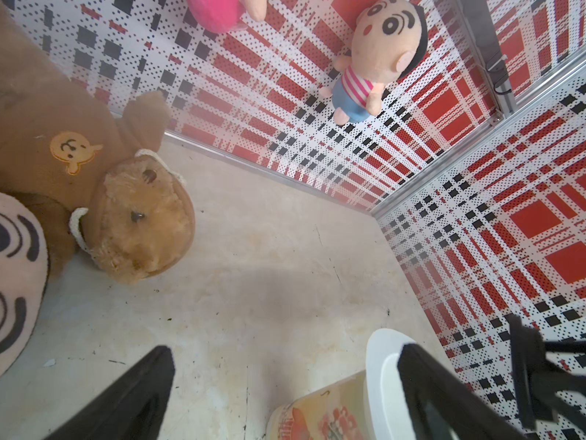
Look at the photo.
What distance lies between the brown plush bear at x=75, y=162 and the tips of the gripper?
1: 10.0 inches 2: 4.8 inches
1
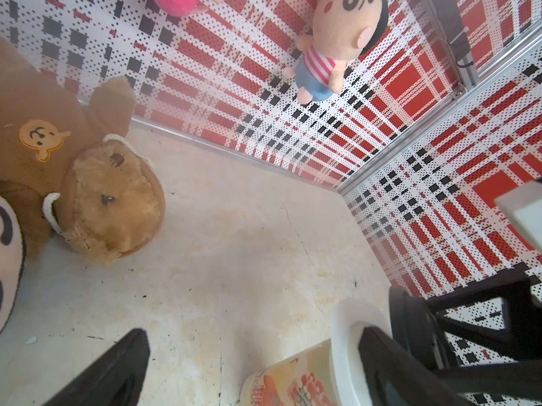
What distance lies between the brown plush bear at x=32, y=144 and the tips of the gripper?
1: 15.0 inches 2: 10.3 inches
2
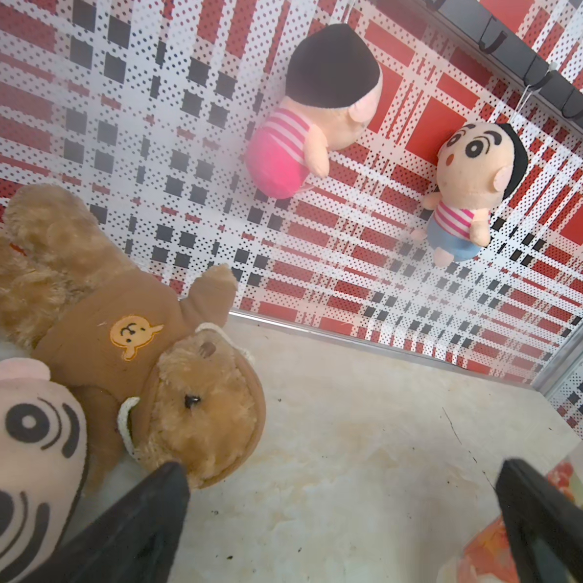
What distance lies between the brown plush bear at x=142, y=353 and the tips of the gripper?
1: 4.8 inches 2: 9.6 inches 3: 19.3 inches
2
